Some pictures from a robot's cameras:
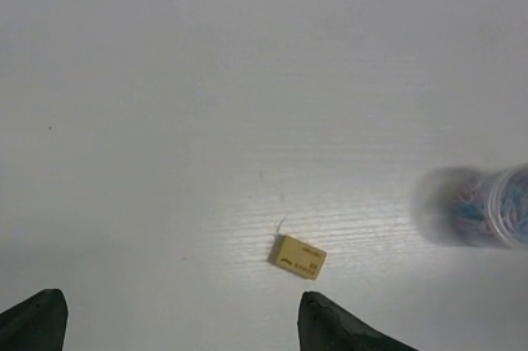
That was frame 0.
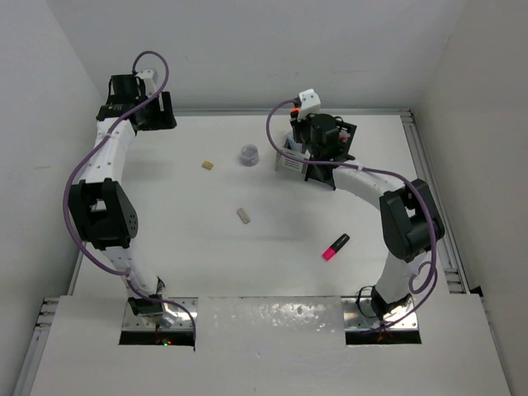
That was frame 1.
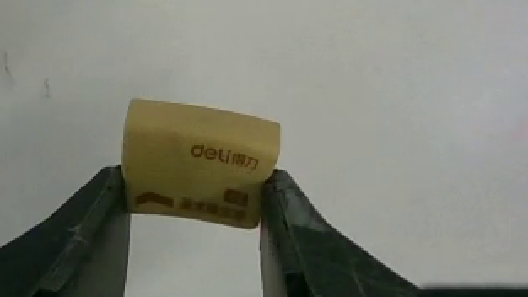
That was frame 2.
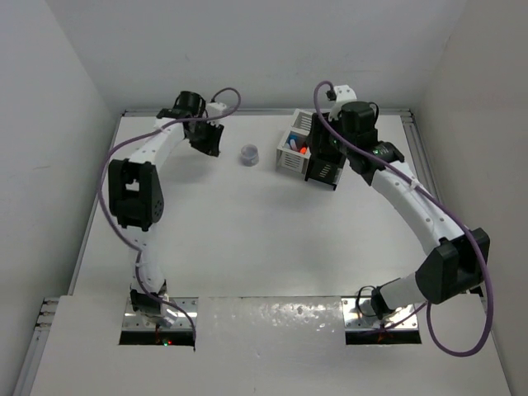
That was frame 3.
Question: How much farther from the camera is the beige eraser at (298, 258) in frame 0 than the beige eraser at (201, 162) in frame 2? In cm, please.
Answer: 21.8 centimetres

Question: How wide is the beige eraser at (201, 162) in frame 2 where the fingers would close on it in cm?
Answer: ~3.1 centimetres

